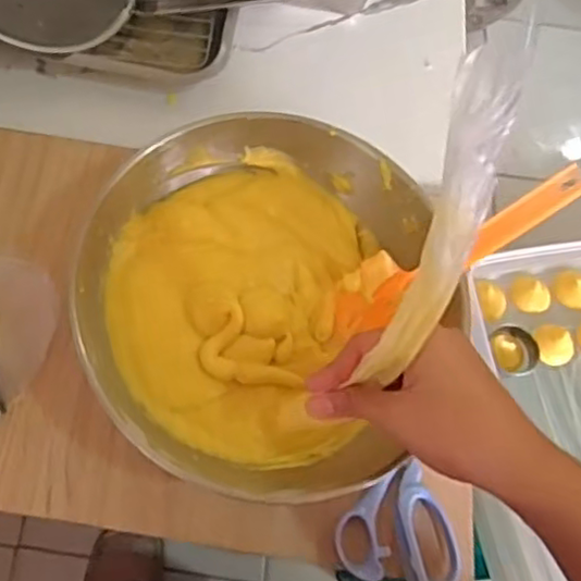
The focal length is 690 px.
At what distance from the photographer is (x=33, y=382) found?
51.8cm

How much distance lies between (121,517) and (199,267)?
7.31 inches

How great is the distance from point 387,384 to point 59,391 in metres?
0.249

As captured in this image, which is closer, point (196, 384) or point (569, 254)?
point (196, 384)

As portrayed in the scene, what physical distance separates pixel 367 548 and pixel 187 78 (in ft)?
1.310

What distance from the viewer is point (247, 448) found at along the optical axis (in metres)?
0.493

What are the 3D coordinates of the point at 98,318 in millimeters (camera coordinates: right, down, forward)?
(-135, 20, 480)

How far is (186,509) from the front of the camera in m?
0.518

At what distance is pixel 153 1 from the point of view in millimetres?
614

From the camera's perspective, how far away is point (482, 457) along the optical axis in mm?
384

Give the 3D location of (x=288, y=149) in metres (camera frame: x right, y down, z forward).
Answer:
(-0.002, -0.110, 0.536)

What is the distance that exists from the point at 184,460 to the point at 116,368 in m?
0.081

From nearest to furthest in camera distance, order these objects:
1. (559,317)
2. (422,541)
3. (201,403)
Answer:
1. (201,403)
2. (422,541)
3. (559,317)

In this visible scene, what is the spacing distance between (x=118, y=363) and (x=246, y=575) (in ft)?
2.605

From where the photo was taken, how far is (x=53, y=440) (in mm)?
516

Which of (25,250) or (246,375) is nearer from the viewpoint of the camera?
(246,375)

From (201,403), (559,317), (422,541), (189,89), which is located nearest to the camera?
(201,403)

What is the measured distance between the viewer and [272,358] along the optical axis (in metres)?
0.514

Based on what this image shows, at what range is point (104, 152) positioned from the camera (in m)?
0.588

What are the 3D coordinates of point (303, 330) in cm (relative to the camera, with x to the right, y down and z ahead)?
(0.7, 2.8, 53.3)

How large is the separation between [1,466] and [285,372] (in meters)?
0.217

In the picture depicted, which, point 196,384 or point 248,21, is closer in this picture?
point 196,384

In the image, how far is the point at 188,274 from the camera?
51.7 cm
